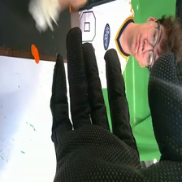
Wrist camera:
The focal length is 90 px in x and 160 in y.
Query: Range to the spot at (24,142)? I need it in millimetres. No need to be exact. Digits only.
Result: 148
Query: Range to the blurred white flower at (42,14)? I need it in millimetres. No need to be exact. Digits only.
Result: 202
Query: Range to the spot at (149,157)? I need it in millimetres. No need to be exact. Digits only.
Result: 1183
